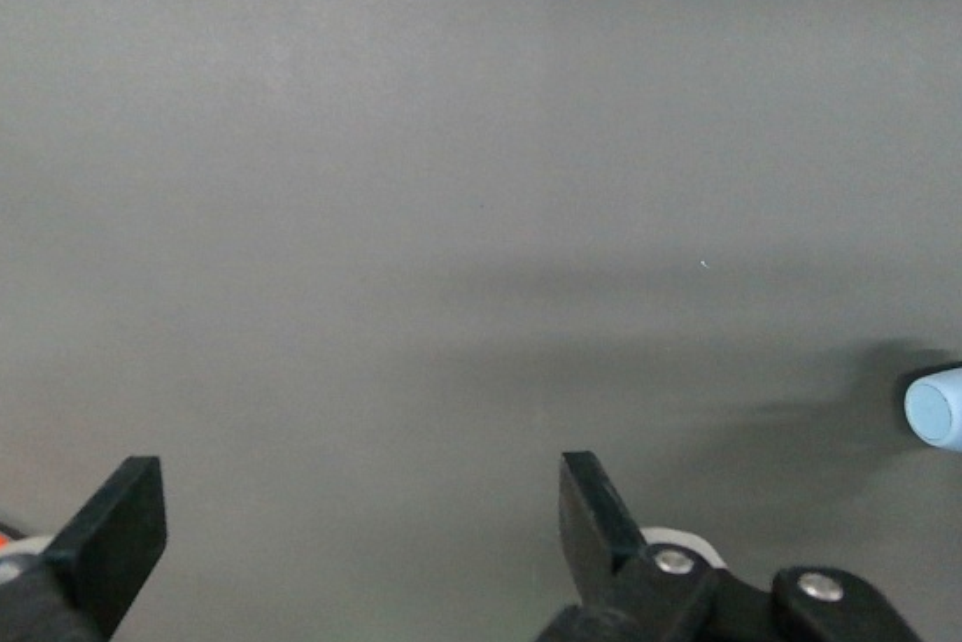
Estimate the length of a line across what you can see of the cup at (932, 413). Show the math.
Real span ≈ 5.6 cm
Endpoints: (932, 374), (932, 446)
Apparent span = 446 - 374 = 72 px
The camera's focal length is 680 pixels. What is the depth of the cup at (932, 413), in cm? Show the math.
Distance from the camera = focal length × real span / apparent span = 680 × 5.6 / 72 = 52.9 cm
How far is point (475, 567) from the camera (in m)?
0.626
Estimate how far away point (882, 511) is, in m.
0.602
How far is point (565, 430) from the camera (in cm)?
59.7
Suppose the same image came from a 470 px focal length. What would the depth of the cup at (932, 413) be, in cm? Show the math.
Distance from the camera = focal length × real span / apparent span = 470 × 5.6 / 72 = 36.6 cm
